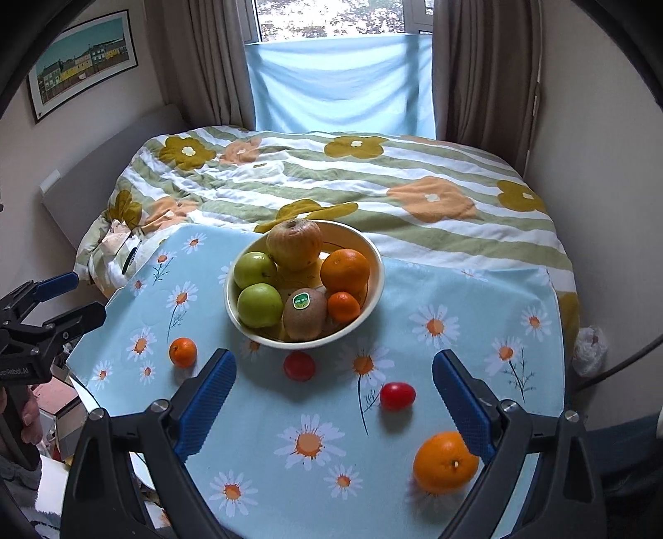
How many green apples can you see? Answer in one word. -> Two
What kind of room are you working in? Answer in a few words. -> A bedroom
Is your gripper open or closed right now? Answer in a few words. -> It is open
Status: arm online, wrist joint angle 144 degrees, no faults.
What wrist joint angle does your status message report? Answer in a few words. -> 144 degrees
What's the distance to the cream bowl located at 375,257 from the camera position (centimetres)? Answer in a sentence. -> From where the picture was taken, the cream bowl located at 375,257 is about 31.1cm away.
